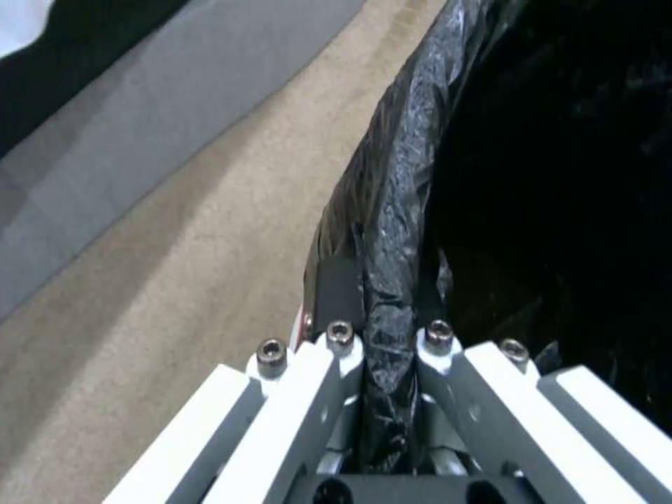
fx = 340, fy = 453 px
further back: the spot at pixel 54,444 or the spot at pixel 187,70	The spot at pixel 187,70
the spot at pixel 404,102 compared to the spot at pixel 71,325, nearer	The spot at pixel 404,102
proximity winner the spot at pixel 194,347 vs the spot at pixel 302,259	The spot at pixel 194,347
the spot at pixel 302,259 ↔ the spot at pixel 54,444 distance	33.5 cm
the spot at pixel 196,327 distance to camera	45.2 cm
